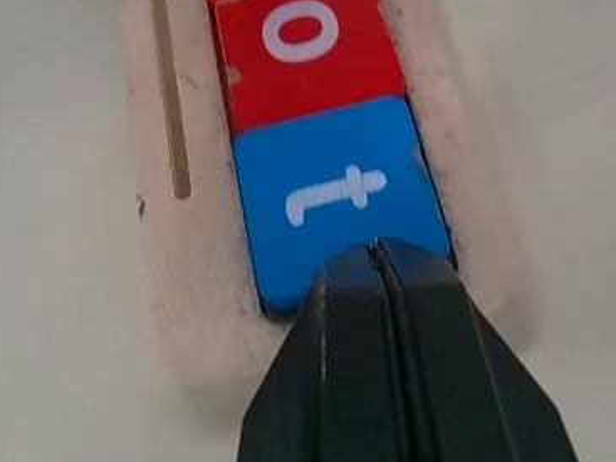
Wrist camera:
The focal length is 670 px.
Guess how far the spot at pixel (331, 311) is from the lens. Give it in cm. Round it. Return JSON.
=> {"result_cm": 7}
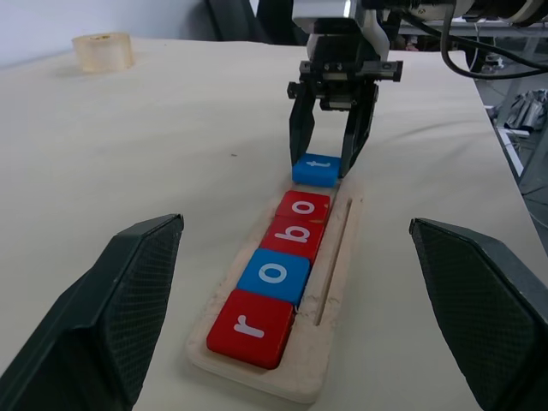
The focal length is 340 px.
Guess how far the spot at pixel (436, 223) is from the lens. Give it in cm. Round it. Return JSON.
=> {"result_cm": 9}
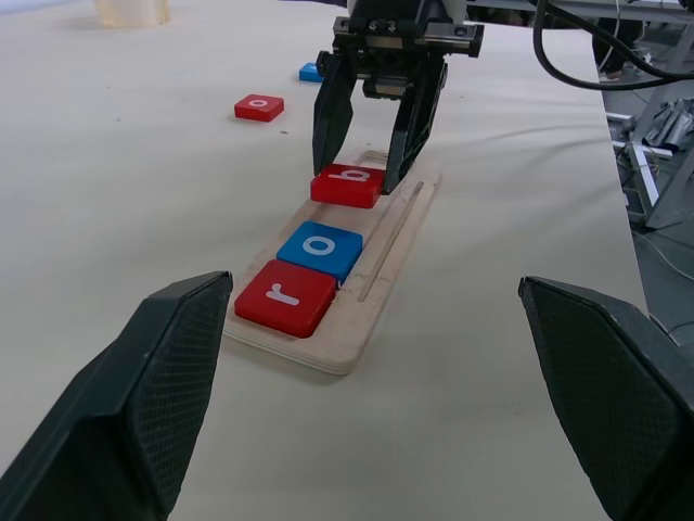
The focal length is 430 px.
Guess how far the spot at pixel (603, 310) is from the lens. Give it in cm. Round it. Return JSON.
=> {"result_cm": 7}
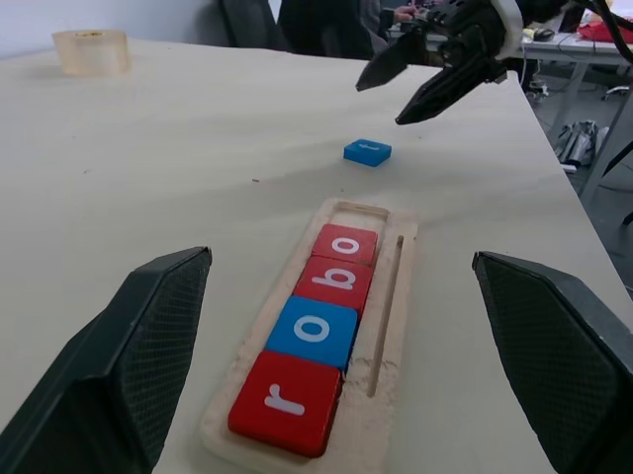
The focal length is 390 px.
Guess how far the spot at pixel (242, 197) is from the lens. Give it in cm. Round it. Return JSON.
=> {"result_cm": 25}
